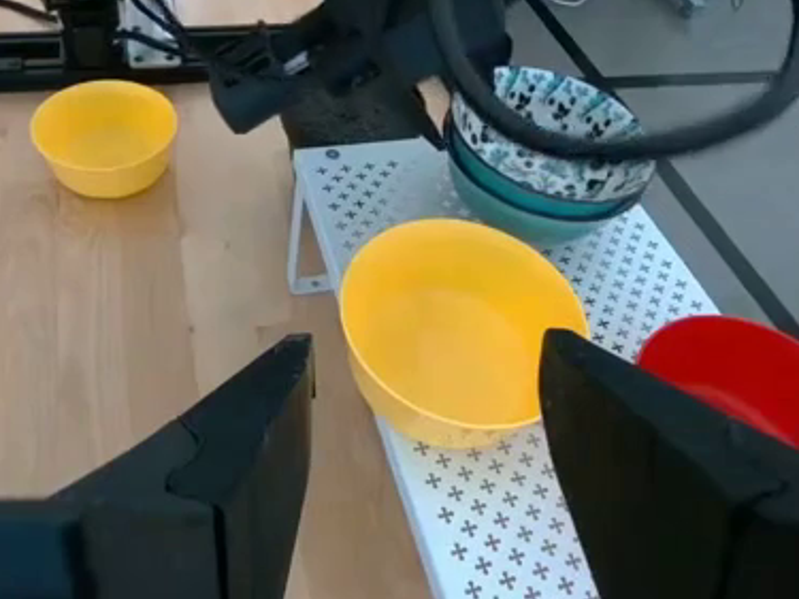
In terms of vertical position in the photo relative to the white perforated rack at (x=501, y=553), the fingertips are further up.
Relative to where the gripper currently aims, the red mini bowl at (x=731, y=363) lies 7 in right and 5 in down.
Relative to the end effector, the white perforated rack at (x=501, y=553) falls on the right.
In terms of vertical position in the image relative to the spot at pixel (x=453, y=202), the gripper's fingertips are further down.
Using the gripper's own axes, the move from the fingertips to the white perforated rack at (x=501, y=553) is 2 in right, 7 in down and 5 in forward.
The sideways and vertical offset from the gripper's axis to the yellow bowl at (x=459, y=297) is 2 in right and 4 in down.
